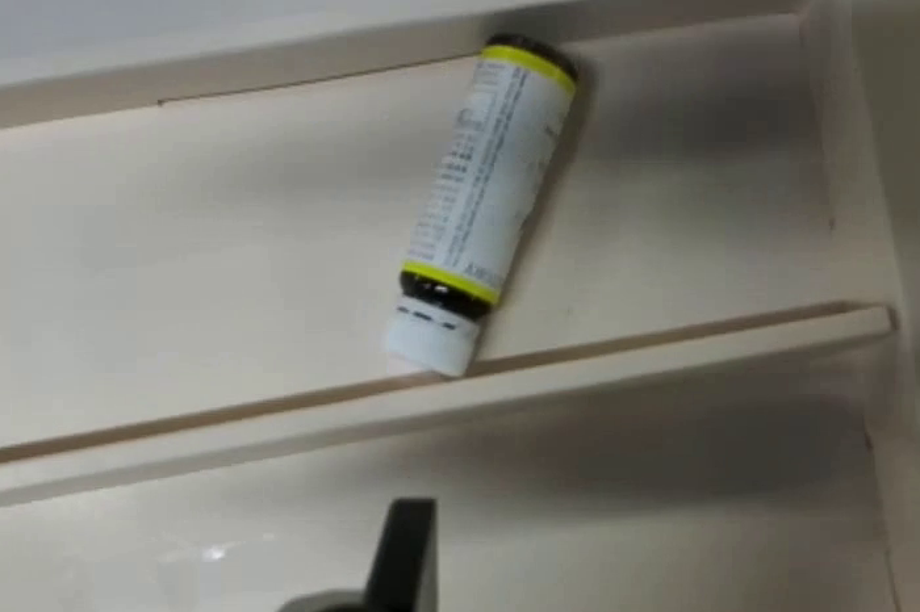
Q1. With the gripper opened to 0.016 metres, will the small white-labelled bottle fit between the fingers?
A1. no

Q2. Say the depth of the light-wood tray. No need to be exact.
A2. Roughly 0.23 metres.

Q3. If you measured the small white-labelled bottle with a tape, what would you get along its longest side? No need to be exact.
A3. About 0.08 metres, I think.

